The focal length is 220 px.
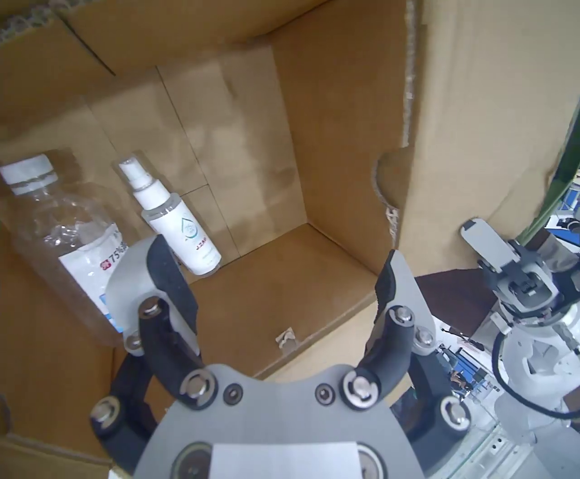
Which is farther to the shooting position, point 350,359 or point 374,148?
point 350,359

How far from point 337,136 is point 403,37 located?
0.08 meters

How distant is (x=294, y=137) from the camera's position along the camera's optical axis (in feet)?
0.83

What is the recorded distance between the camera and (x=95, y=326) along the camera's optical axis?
186 mm

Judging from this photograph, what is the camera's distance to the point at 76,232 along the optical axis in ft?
0.53

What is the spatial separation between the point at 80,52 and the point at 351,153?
17.7 centimetres

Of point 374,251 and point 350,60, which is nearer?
point 350,60

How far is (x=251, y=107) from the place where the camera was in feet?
0.74

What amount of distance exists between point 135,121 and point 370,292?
273 millimetres

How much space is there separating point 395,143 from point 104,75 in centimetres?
20.7

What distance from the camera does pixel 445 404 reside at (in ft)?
0.20

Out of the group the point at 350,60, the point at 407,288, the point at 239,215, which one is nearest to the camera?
the point at 407,288

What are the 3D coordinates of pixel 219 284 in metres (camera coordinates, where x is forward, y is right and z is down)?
(0.273, -0.080, 0.054)

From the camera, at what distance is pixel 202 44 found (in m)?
0.16

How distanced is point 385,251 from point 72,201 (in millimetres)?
270

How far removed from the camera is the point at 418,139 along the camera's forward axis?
130mm

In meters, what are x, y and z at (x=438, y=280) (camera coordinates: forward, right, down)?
(0.675, 0.499, 0.125)

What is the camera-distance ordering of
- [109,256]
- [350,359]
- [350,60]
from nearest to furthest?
1. [350,60]
2. [109,256]
3. [350,359]

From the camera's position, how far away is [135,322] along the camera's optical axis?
8.1cm

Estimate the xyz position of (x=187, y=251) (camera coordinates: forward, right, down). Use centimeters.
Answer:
(22.4, -9.9, 1.0)

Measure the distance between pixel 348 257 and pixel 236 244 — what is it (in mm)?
147

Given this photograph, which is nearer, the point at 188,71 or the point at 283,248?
the point at 188,71

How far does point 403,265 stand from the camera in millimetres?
111
